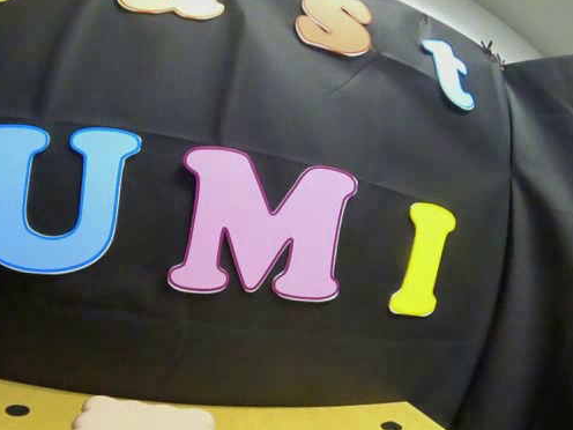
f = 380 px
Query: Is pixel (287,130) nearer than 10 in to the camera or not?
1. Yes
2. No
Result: 2
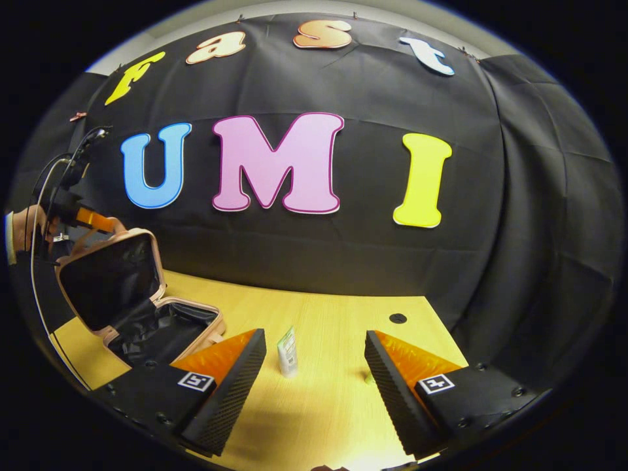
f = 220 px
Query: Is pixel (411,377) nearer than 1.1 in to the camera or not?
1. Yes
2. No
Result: 2
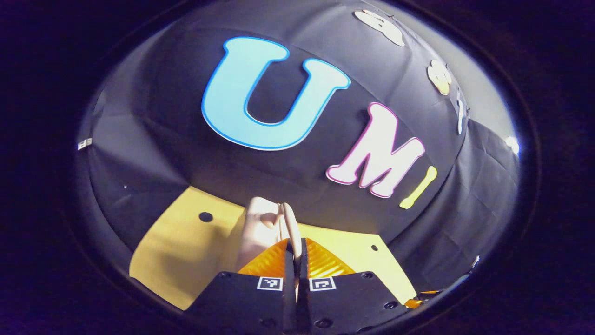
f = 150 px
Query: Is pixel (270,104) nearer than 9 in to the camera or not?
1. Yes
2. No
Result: 2
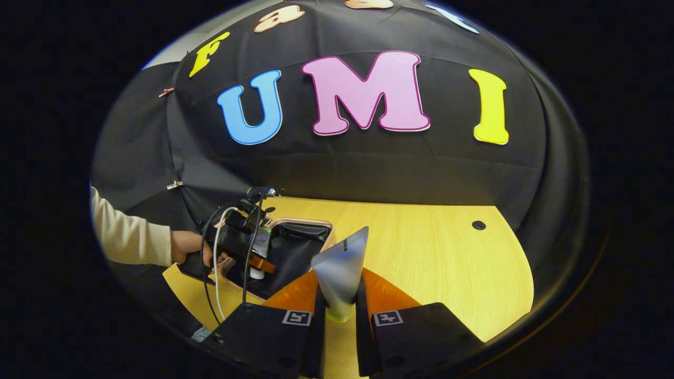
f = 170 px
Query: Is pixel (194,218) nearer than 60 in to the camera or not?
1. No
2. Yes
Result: 2
